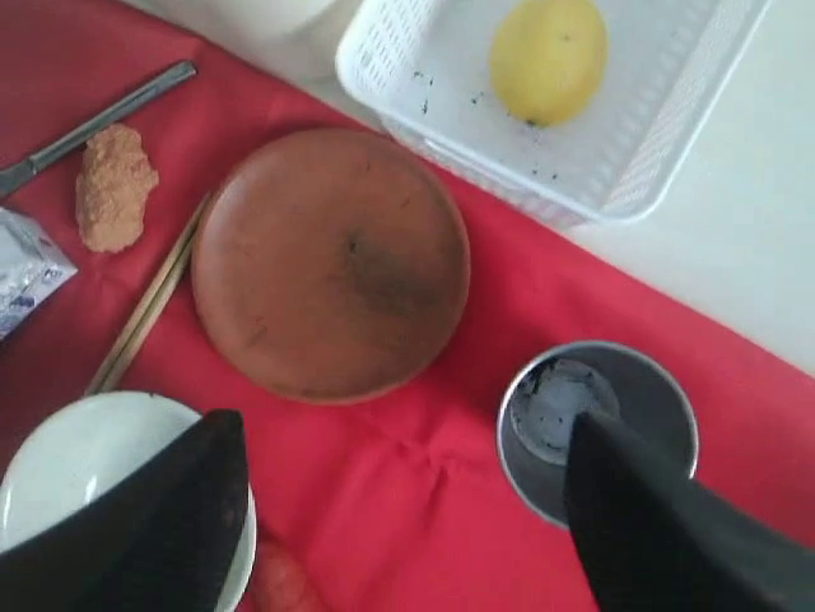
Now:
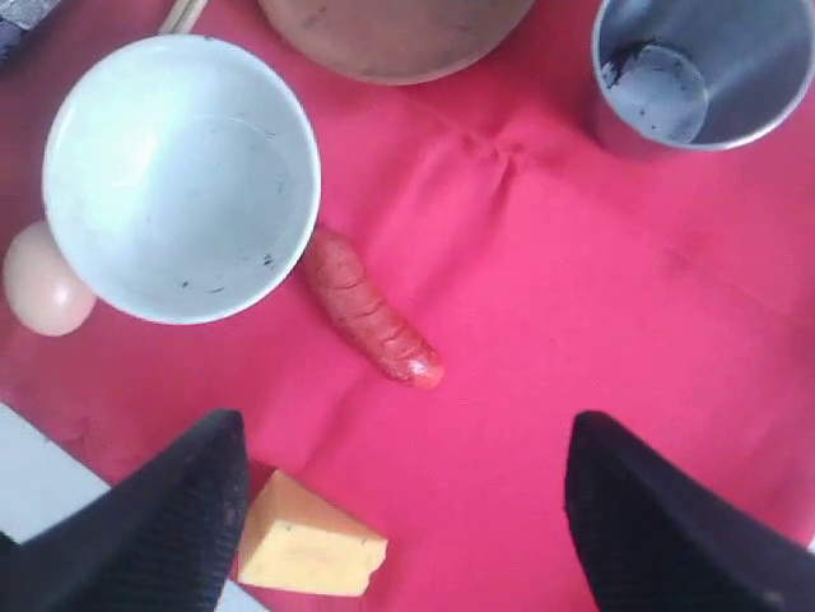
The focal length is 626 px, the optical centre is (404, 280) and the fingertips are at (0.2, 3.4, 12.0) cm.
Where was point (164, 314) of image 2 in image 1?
out of view
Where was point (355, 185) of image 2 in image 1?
[294, 497]
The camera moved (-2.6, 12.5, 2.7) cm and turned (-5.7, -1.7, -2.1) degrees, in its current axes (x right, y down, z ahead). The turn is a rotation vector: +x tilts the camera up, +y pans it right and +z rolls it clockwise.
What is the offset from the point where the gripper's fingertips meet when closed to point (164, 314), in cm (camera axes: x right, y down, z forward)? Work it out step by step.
In image 1: out of view, so can't triangulate
Estimated depth ≈ 28.0 cm
Right of the camera = (x - centre x) * depth / focal length = (164 - 404) * 28.0 / 626 = -10.7 cm
Down from the camera = (y - centre y) * depth / focal length = (314 - 280) * 28.0 / 626 = 1.5 cm
From the fingertips = (right, down, depth) - fingertips = (-10.7, 1.5, 28.0) - (0.2, 3.4, 12.0) = (-10.9, -1.9, 16.0) cm
Would the fingertips close on that exact spot? no
